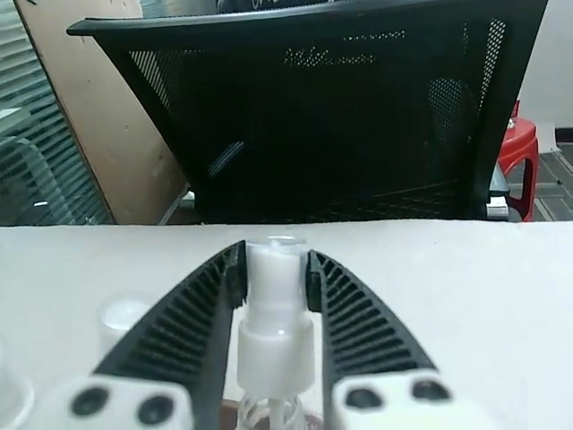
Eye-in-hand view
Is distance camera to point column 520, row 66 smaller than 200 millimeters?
No.

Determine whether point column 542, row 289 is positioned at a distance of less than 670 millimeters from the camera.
Yes.

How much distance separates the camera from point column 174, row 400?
The camera is 76 millimeters from point column 174, row 400.

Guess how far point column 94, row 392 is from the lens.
Estimated at 76 millimeters.

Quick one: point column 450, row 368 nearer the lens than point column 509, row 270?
Yes.

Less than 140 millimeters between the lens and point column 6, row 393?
No.

